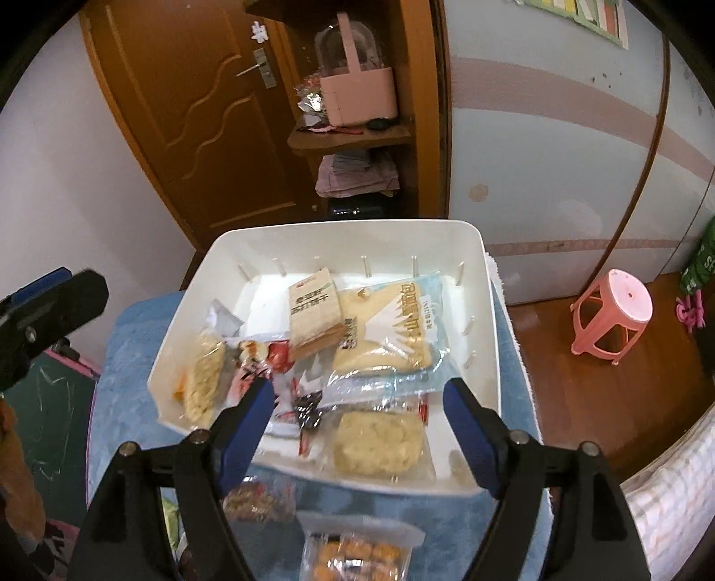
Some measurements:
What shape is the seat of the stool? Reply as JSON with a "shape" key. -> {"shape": "round"}
what depth is the pale bread bag at pixel (393,322) at
(in metres) Round it. -> ~0.26 m
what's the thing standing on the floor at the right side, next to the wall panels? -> a pink plastic stool
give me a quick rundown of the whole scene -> Looking down at a white plastic bin of packaged food on a blue-covered surface, with a few more packs lying outside it. Dark gripper fingers show at the edges of the frame. Behind it there's a brown door, a wooden shelf with a pink bag, and pale wall panels with a small stool on the floor.
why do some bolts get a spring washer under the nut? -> It keeps some tension on the joint to help stop the nut working loose.
please estimate depth for the point at (447,179)
(in metres) Round it. -> ~0.55 m
